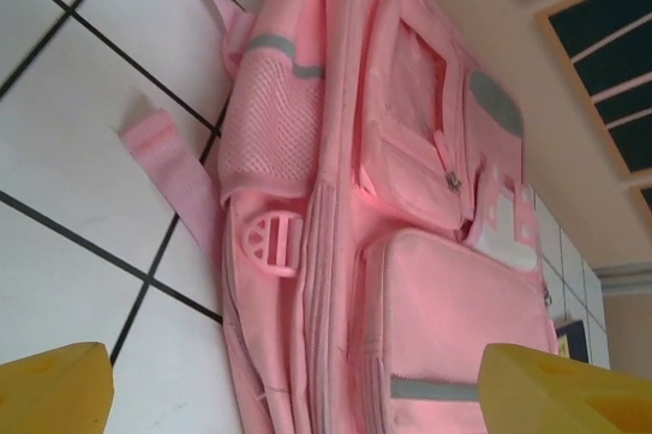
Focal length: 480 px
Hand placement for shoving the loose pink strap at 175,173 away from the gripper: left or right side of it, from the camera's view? Right.
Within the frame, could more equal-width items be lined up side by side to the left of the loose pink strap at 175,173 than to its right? No.
